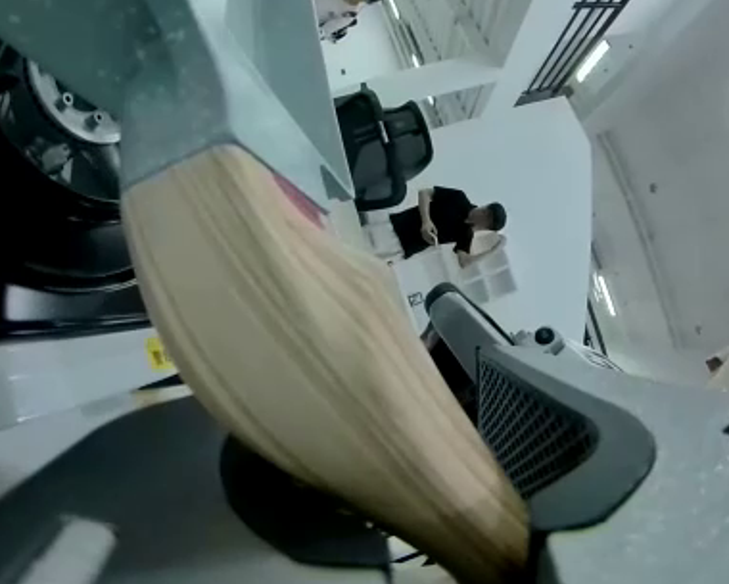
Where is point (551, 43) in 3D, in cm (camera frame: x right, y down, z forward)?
(160.6, -219.8, 159.3)

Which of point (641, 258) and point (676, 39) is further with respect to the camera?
point (641, 258)

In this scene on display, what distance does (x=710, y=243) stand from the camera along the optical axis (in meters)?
2.176

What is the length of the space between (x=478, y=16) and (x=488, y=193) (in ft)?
6.826

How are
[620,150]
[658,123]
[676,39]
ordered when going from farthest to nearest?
[620,150] > [658,123] > [676,39]

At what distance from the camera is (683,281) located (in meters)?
2.895

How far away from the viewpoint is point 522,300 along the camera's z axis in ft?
11.021

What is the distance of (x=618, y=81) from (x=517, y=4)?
2576 mm

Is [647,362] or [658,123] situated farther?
[647,362]

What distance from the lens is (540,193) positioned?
9.773ft

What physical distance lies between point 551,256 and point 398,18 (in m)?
4.317

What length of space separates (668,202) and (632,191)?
0.751 meters

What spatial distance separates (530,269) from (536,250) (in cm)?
25.8

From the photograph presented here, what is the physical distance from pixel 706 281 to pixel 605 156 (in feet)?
8.964

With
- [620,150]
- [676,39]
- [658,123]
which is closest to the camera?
[676,39]

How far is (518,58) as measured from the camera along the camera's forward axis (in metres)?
1.803

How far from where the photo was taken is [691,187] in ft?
7.021

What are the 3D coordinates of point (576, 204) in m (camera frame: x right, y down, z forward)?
(2.712, -1.018, 2.957)

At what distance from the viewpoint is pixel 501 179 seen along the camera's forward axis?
300.0 centimetres

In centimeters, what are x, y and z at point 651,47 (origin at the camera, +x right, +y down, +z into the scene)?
(336.6, -279.8, 151.8)

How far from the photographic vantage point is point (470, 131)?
9.557 feet

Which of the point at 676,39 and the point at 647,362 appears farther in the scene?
the point at 647,362

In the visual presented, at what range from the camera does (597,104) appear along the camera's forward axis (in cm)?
274.8
